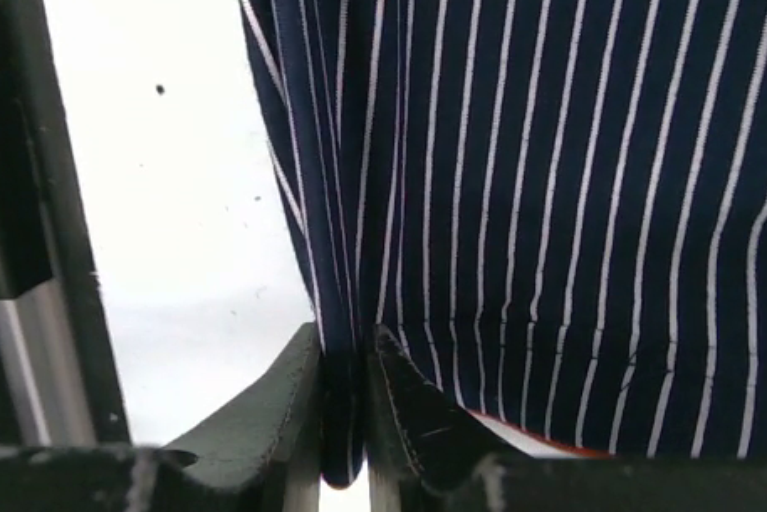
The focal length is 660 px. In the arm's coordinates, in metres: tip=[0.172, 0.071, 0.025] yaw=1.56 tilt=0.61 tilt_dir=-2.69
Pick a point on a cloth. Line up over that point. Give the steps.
Cloth: at (566, 86)
Where the gripper would land: (359, 314)
Error right in the image: about 0.043 m
Error up in the image: about 0.054 m
Image right, in the arm's axes = (cos(yaw), sin(yaw)) = (cos(1.56), sin(1.56)) = (0.011, 1.000)
Image up, in the arm's axes = (-sin(yaw), cos(yaw)) = (-1.000, 0.011)
Move = error right * image right + error up * image up = 0.043 * (0.011, 1.000) + 0.054 * (-1.000, 0.011) = (-0.054, 0.044) m
New position = tip + move = (0.172, 0.071) + (-0.054, 0.044) = (0.118, 0.115) m
Distance to move = sqrt((-0.054)^2 + 0.044^2) = 0.070 m
Lined up already (within 0.02 m)? 0.070 >= 0.02, so no
